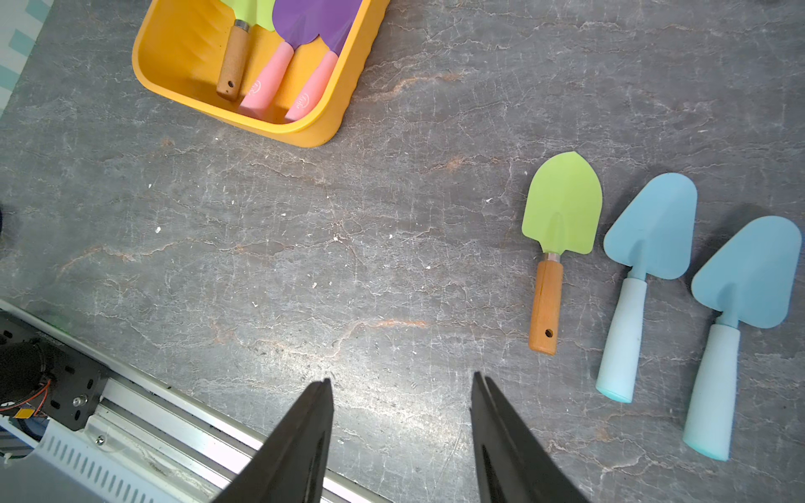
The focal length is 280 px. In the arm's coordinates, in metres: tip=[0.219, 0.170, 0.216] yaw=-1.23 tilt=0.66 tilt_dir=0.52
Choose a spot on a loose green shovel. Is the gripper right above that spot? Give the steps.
Loose green shovel: at (562, 210)
Going straight down, the gripper lands at: (424, 335)
Error right in the image ≈ 0.143 m
Error up in the image ≈ 0.120 m
Image right, in the arm's axes = (cos(yaw), sin(yaw)) = (cos(-1.23), sin(-1.23)) = (0.334, -0.942)
Image up, in the arm's axes = (-sin(yaw), cos(yaw)) = (0.942, 0.334)
Move = error right * image right + error up * image up = 0.143 * (0.334, -0.942) + 0.120 * (0.942, 0.334) = (0.161, -0.095) m
Target = tip + move = (0.219, 0.170) + (0.161, -0.095) = (0.380, 0.075) m
Distance to move = sqrt(0.161^2 + (-0.095)^2) = 0.187 m
Lined up (within 0.02 m)? 0.187 >= 0.02, so no
